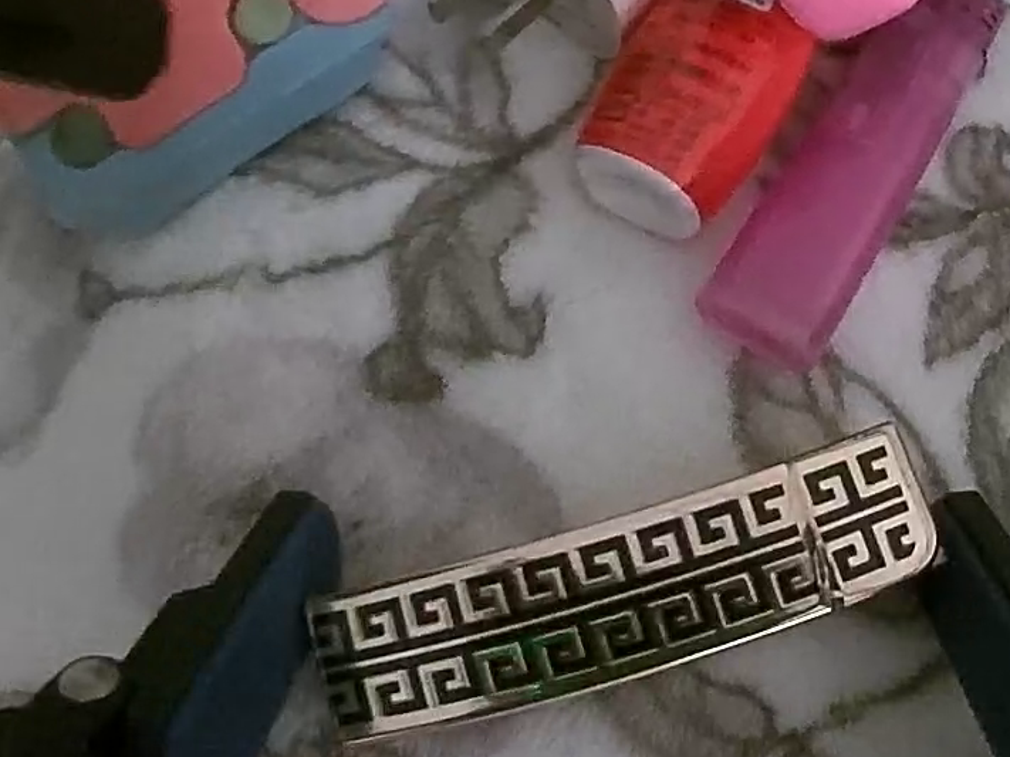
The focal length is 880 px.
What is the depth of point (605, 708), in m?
0.11
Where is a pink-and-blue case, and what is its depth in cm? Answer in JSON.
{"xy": [205, 57], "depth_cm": 12.8}
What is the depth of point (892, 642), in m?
0.11
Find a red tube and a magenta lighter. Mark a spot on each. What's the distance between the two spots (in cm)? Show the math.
Red tube: at (695, 71), depth ≈ 12.6 cm
Magenta lighter: at (837, 164), depth ≈ 12.9 cm
Difference across the image ≈ 2.5 cm
Depth difference = 12.9 - 12.6 = 0.3 cm
Straight-line distance = √(difference across the image² + depth difference²) = √(2.5² + 0.3²) = 2.5 cm
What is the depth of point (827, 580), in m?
0.10
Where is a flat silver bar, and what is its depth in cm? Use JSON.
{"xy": [624, 590], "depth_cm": 10.3}
